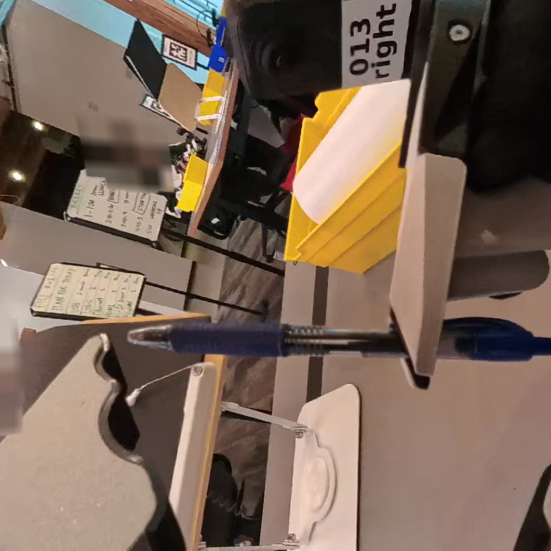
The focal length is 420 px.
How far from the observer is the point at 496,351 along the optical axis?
0.119 m

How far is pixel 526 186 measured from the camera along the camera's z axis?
0.434 feet

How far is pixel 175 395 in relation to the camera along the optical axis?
43.9 centimetres

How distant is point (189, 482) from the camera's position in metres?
0.374

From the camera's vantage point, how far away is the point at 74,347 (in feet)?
1.753

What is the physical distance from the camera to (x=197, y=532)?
0.362 meters

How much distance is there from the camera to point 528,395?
250 millimetres

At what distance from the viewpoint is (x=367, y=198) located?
39.0 cm
